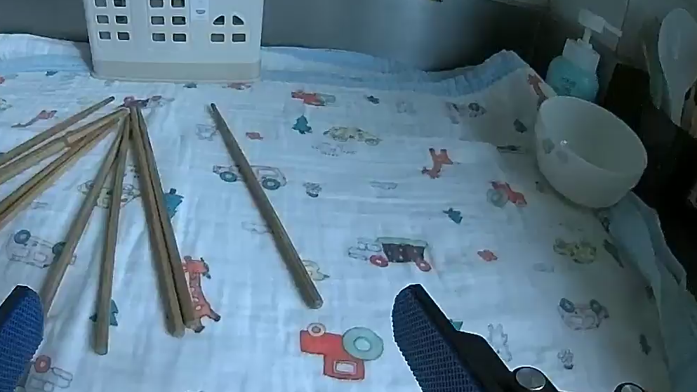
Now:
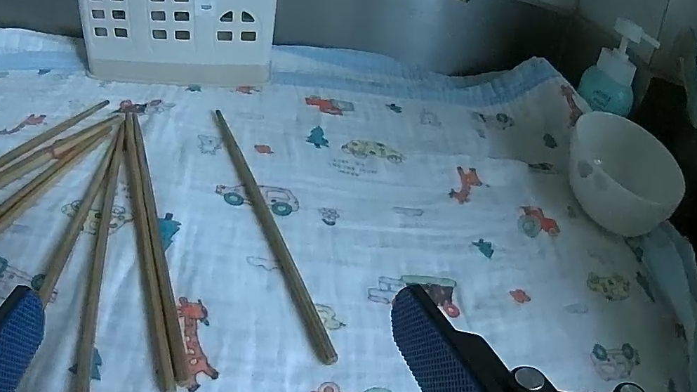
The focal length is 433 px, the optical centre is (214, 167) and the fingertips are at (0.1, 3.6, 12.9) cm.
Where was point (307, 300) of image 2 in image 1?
[295, 257]
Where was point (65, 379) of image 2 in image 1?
[86, 326]
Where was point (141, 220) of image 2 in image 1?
[148, 195]
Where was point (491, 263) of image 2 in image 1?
[460, 227]
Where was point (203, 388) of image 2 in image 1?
[208, 329]
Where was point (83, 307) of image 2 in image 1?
[100, 267]
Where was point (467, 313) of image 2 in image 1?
[438, 268]
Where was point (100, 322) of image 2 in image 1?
[115, 278]
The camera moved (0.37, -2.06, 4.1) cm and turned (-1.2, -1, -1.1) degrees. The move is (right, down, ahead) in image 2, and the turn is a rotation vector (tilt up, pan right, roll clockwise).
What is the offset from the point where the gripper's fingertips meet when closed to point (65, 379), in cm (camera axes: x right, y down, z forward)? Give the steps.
Match in image 1: (86, 326)
Lens distortion: too large to triangulate
Depth by eye ≈ 18.5 cm
Right of the camera ≈ -7.3 cm
Down from the camera ≈ 10.4 cm
From the fingertips = (right, down, depth) − fingertips = (-7.3, 10.4, 18.5) − (0.1, 3.6, 12.9) = (-7.4, 6.8, 5.6) cm
Would closing now pinch that exact spot? no
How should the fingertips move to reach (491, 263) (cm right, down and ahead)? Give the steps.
Match in image 1: (460, 227)
Lens distortion: too large to triangulate
Depth by eye ≈ 23.6 cm
Right of the camera ≈ 18.2 cm
Down from the camera ≈ 6.2 cm
From the fingertips = (right, down, depth) − fingertips = (18.2, 6.2, 23.6) − (0.1, 3.6, 12.9) = (18.1, 2.6, 10.7) cm
Would closing now pinch that exact spot? no
